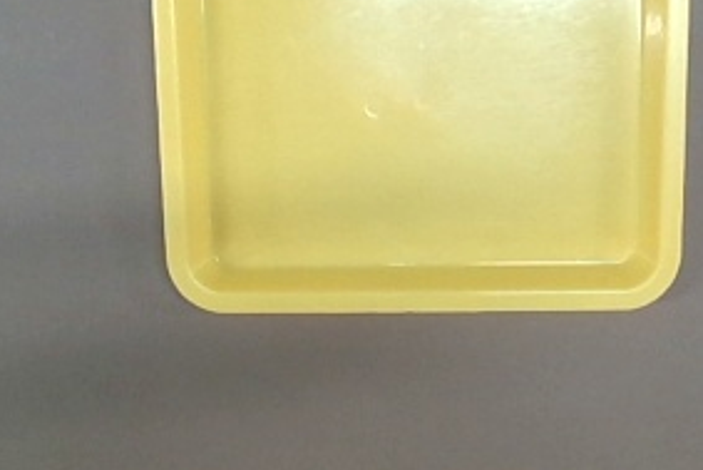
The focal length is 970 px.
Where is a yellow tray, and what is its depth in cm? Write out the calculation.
Location: (426, 88)
Edge pixels: (161, 103), (685, 99)
Size in the image = sqrt((685 - 161)**2 + (103 - 99)**2) = 524 px
True size ~ 32.9 cm
Depth = focal length * true size / size in the image = 970 * 32.9 / 524 = 60.9 cm
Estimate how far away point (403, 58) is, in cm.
62.5
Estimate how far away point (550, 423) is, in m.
0.663
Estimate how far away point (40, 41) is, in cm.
62.9
